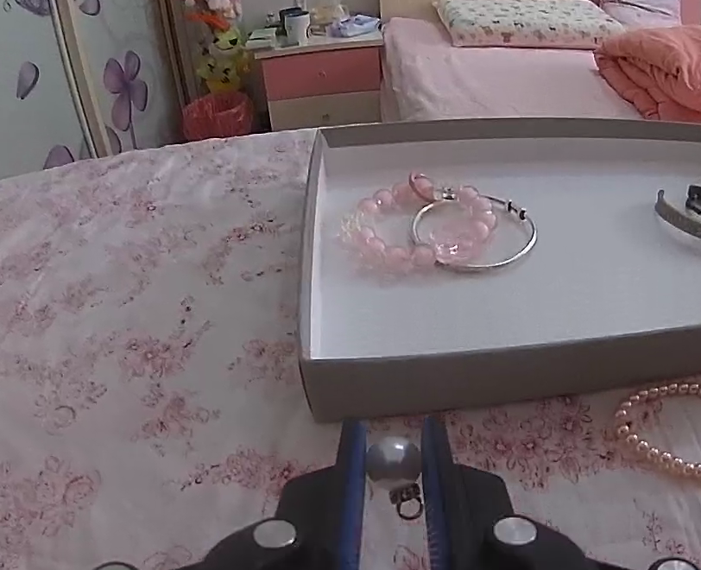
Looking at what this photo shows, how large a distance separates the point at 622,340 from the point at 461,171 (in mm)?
191

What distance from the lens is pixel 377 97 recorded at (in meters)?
1.910

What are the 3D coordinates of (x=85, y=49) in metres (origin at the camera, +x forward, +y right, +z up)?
(1.326, -0.797, 0.697)

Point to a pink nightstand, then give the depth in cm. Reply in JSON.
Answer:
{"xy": [320, 72], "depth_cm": 185.2}

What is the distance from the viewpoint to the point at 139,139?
175.4 cm

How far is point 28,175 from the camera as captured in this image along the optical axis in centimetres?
45.1

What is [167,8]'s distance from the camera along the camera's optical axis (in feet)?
6.297

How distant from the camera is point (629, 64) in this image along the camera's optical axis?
49.65 inches

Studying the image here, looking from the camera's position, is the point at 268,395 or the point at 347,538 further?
the point at 268,395

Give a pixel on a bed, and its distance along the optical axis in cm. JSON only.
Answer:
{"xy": [534, 76], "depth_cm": 138.8}

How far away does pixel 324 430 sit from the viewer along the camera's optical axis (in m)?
0.200

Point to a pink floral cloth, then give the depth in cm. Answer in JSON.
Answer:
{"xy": [8, 430], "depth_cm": 20.9}

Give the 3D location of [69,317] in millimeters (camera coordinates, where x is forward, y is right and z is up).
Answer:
(270, -160, -17)

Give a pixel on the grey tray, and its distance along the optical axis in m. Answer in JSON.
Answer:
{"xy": [603, 357], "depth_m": 0.181}

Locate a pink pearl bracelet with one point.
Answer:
(690, 430)

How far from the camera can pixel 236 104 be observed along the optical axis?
77.26 inches

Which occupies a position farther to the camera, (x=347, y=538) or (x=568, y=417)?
(x=568, y=417)

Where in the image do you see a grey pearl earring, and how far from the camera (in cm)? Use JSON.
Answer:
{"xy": [394, 462], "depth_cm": 11.5}

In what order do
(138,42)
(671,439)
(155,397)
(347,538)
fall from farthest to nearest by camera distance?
(138,42) → (155,397) → (671,439) → (347,538)

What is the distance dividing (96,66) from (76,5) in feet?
0.720

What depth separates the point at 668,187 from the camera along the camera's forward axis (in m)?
0.315

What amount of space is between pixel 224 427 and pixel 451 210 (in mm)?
179

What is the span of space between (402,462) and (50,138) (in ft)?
4.690
